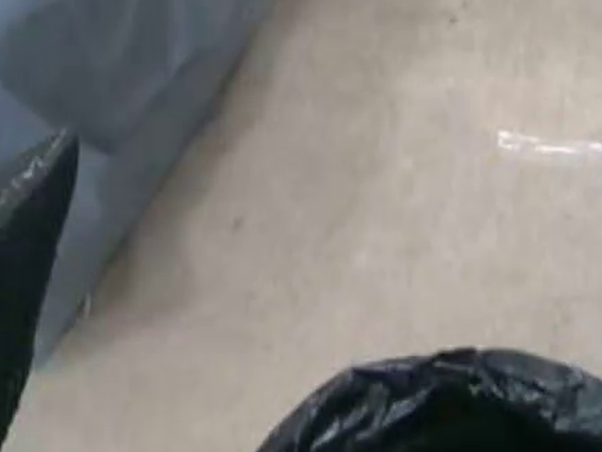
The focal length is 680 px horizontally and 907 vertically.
(1) camera to the surface at (559,430) distance pls
In centimeters, please. A rough figure will do.
Solution: Approx. 26 centimeters.
(2) What is the distance between the camera and the surface at (331,214), in centimeters? A rough figure will do.
Solution: Approx. 75 centimeters.
(3) Can you measure the surface at (559,430) to the surface at (296,107), in centimeters? A rough figure will do.
Solution: Approx. 66 centimeters.
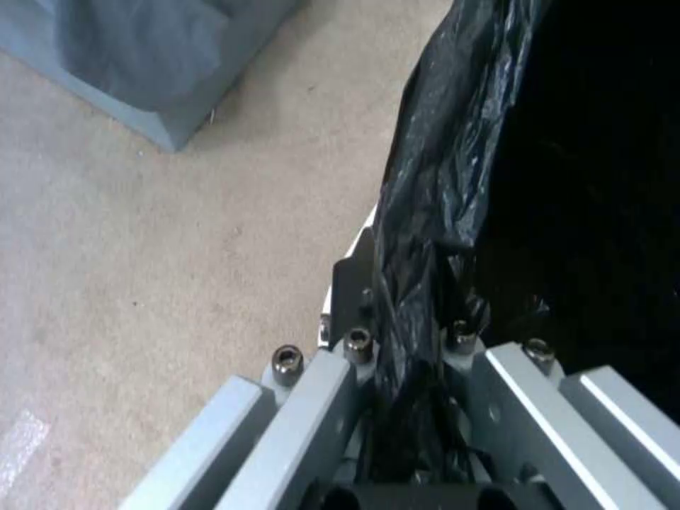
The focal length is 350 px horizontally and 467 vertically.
(4) camera to the crinkly black bag at (425,212) distance pls
In centimeters, please. A rough figure will do.
Solution: Approx. 11 centimeters.
(5) What is the distance between the camera and the surface at (100,298), in centimeters? A rough figure will do.
Solution: Approx. 49 centimeters.
(6) Can you measure the crinkly black bag at (425,212) to the surface at (256,214), in centimeters? A rough figure will do.
Solution: Approx. 45 centimeters.
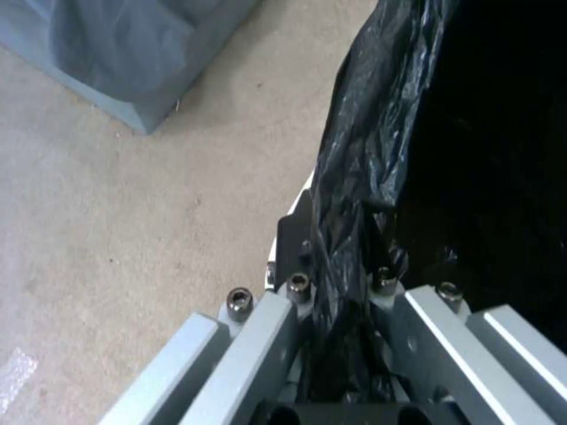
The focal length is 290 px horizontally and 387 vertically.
(7) camera to the surface at (224,213) distance pls
In centimeters, please. A rough figure will do.
Solution: Approx. 51 centimeters.
(8) What is the distance between the camera and the surface at (92,116), in centimeters? A rough figure will do.
Solution: Approx. 61 centimeters.
(9) Can you measure the surface at (92,116) to the surface at (298,113), in centimeters? A rough figure will do.
Solution: Approx. 44 centimeters.
